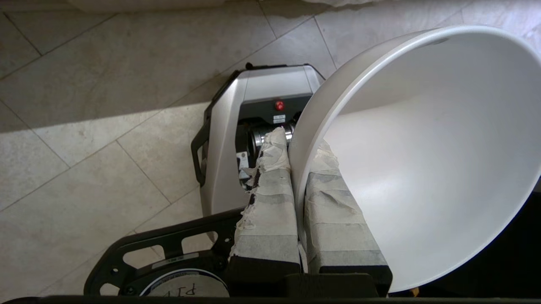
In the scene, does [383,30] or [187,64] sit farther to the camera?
[383,30]

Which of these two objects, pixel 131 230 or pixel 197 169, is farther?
pixel 131 230

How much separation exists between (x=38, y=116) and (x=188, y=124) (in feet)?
1.593

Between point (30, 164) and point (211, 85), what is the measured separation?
2.250ft

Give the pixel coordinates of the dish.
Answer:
(422, 161)

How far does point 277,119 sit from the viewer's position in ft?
3.021

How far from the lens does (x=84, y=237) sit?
1.081 metres

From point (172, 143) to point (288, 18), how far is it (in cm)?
66.7

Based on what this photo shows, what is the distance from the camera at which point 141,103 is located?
1.004 meters

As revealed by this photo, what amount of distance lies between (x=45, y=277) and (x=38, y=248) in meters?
0.137

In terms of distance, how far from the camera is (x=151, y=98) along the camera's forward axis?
3.311 ft

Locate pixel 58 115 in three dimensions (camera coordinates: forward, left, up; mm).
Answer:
(936, 718, 135)

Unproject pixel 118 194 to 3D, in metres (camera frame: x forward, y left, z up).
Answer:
(1.075, 0.589, -0.155)

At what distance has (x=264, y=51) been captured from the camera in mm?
1082

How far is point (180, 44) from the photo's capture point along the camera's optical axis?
3.225 ft

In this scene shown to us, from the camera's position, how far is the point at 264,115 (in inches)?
35.36

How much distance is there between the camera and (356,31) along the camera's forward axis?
1179mm
